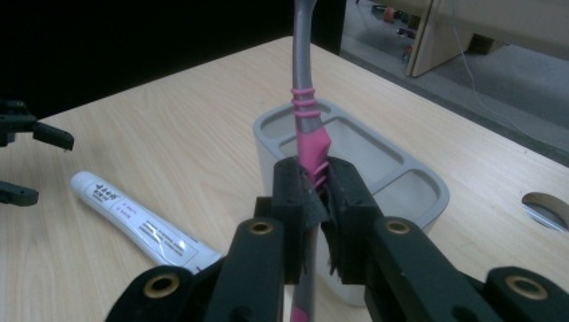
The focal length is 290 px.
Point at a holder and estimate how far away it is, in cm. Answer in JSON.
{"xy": [409, 184], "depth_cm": 21.1}
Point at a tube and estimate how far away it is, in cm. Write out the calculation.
Pixel: (134, 218)
Edges: (132, 239), (150, 211)
Apparent span = sqrt((150 - 132)^2 + (239 - 211)^2) = 33 px
Actual span: about 3.0 cm
Depth = focal length * actual span / apparent span = 290 * 3.0 / 33 = 26.4 cm
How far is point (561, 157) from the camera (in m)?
1.181
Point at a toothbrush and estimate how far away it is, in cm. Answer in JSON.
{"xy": [306, 86], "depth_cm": 10.6}
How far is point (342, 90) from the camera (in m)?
0.477
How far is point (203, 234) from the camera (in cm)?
30.0
